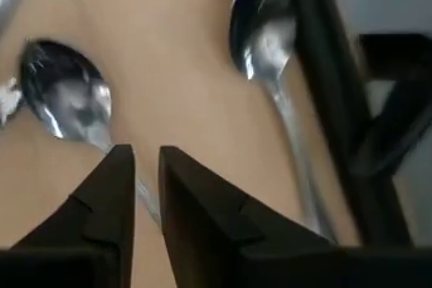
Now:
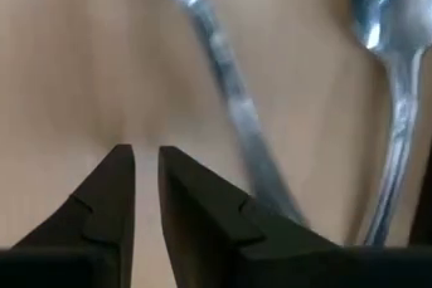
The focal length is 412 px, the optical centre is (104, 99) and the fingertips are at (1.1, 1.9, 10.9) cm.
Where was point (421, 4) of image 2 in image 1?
[266, 51]
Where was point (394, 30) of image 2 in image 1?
[259, 68]
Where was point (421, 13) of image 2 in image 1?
[269, 56]
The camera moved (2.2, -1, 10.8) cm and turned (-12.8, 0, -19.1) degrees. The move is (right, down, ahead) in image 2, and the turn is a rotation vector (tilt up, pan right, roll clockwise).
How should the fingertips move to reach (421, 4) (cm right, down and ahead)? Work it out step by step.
Match in image 1: (266, 51)
Lens distortion: small
Corrected for the turn = (266, 51) rotated by (12.8, 0, 19.1) degrees = (295, 15)
Disparity in x = 295 - 421 = -126 px
Pixels from centre = 295 - 104 = 191 px
Depth = (focal length * move right - pixels from centre * move ahead) / disparity = (412 * 2.2 - 191 * 10.8) / (-126) = (906.4 - 2062.8) / (-126) = -1156.4 / (-126) = 9.2 cm
Right of the camera = (x - centre x) * depth / focal length = (421 - 104) * 9.2 / 412 = 7.1 cm
Down from the camera = (y - centre y) * depth / focal length = (4 - 99) * 9.2 / 412 = -2.1 cm
From the fingertips = (right, down, depth) - fingertips = (7.1, -2.1, 9.2) - (1.1, 1.9, 10.9) = (6.0, -4.0, -1.7) cm
Would closing now pinch that exact spot? no
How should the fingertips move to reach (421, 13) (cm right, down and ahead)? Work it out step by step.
Match in image 1: (269, 56)
Lens distortion: small
Corrected for the turn = (269, 56) rotated by (12.8, 0, 19.1) degrees = (295, 21)
Disparity in x = 295 - 421 = -126 px
Pixels from centre = 295 - 104 = 191 px
Depth = (focal length * move right - pixels from centre * move ahead) / disparity = (412 * 2.2 - 191 * 10.8) / (-126) = (906.4 - 2062.8) / (-126) = -1156.4 / (-126) = 9.2 cm
Right of the camera = (x - centre x) * depth / focal length = (421 - 104) * 9.2 / 412 = 7.1 cm
Down from the camera = (y - centre y) * depth / focal length = (13 - 99) * 9.2 / 412 = -1.9 cm
From the fingertips = (right, down, depth) - fingertips = (7.1, -1.9, 9.2) - (1.1, 1.9, 10.9) = (6.0, -3.8, -1.7) cm
Would closing now pinch that exact spot? no
